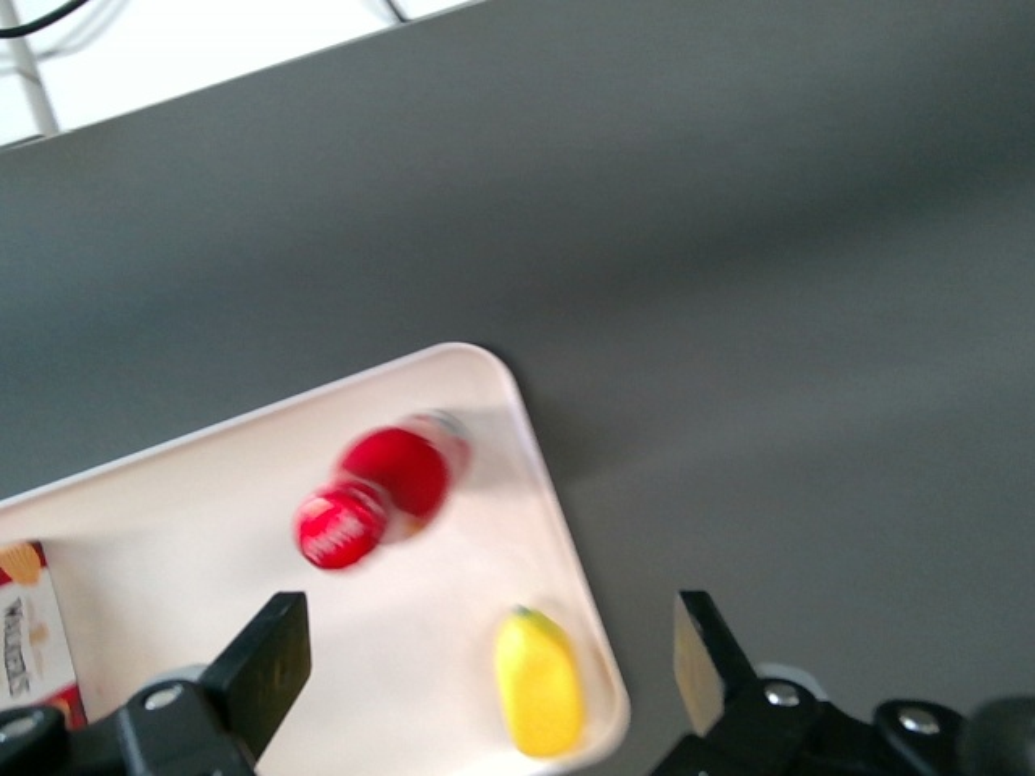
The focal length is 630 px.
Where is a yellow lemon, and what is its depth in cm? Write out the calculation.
Location: (539, 683)
Opposite edges: (498, 692), (578, 672)
Size in the image = √((578 - 498)² + (692 - 672)²) = 82 px
Actual size ≈ 4.6 cm
Distance = focal length · actual size / size in the image = 630 · 4.6 / 82 = 35.3 cm
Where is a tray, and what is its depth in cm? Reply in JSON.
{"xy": [194, 552], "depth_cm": 37.7}
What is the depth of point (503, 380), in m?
0.372
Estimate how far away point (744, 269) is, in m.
0.376
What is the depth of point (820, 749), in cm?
8.8
